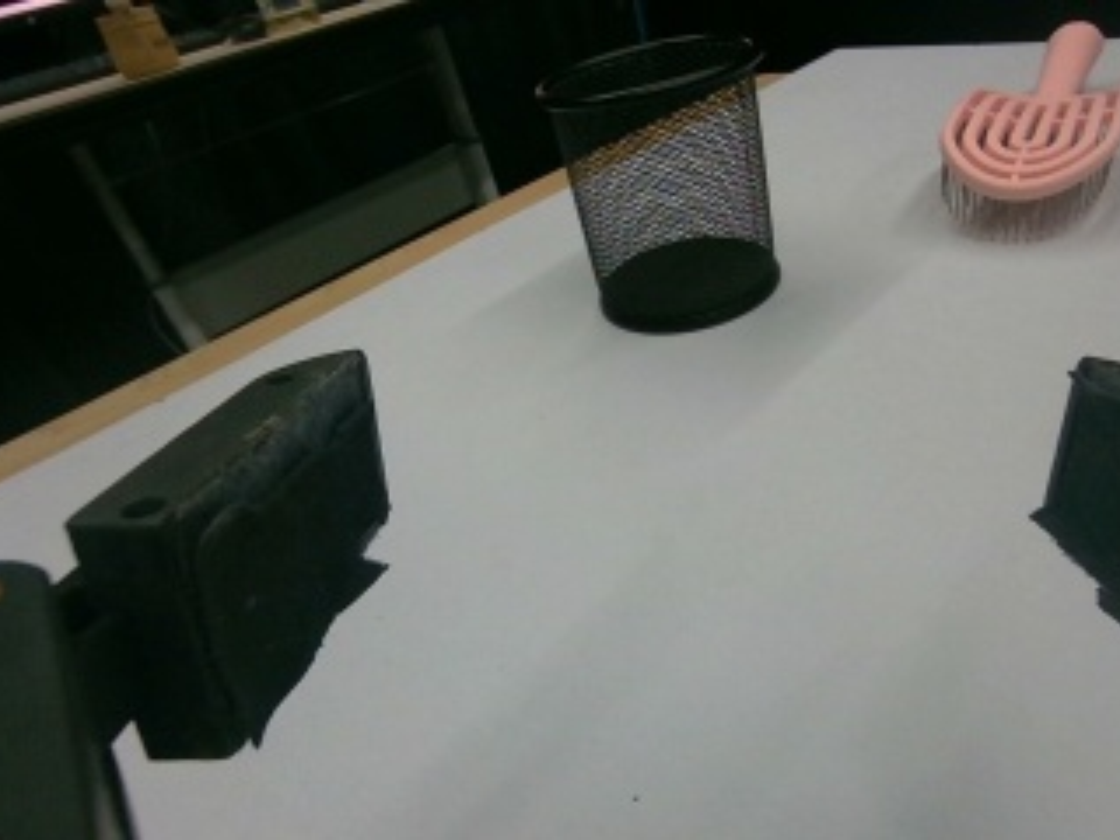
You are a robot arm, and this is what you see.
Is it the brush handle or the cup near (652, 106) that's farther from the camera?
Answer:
the brush handle
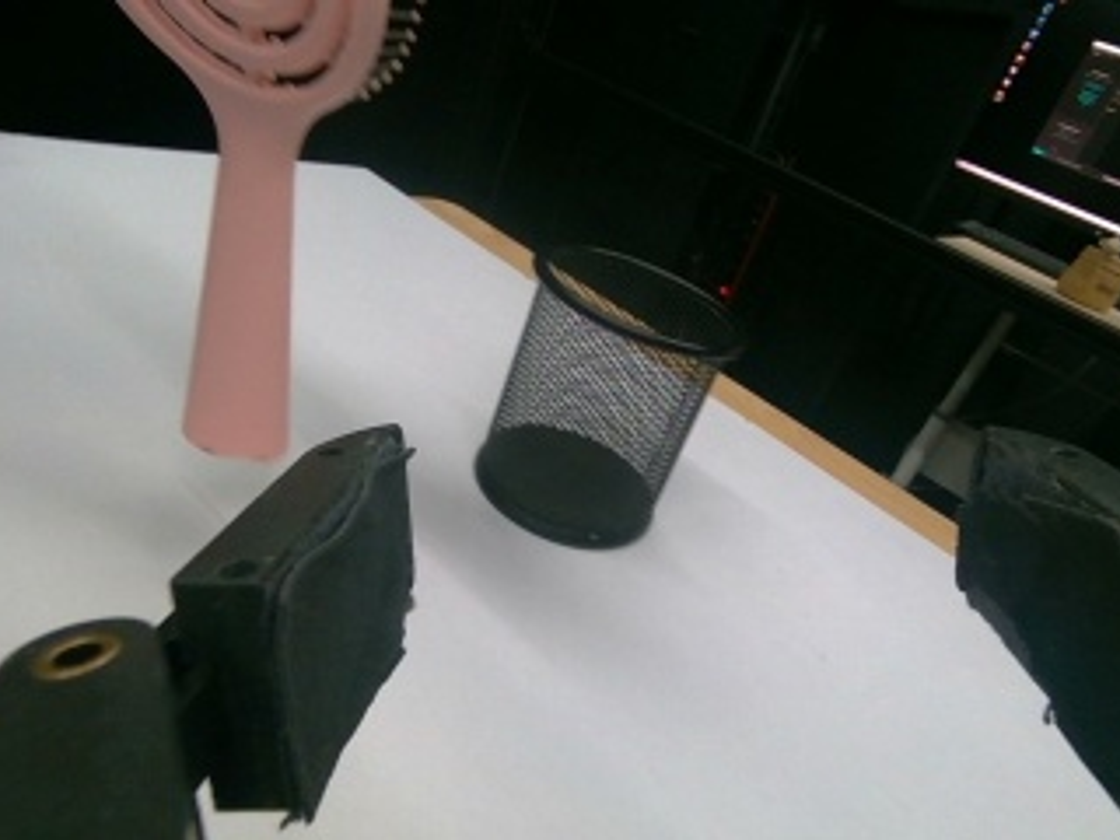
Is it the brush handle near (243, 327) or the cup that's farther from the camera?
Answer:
the cup
